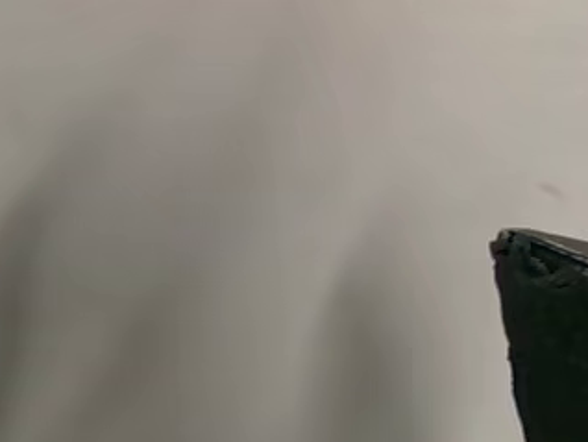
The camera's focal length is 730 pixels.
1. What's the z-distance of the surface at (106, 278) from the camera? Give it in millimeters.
127 mm, roughly.
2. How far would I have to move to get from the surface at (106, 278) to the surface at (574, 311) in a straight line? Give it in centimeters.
Looks like 7.6 cm.
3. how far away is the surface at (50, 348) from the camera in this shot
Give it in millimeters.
Close to 116 mm.
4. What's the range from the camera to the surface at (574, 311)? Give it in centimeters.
The camera is 8.5 cm from the surface at (574, 311).
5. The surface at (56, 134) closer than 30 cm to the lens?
Yes
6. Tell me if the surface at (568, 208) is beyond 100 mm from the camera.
Yes
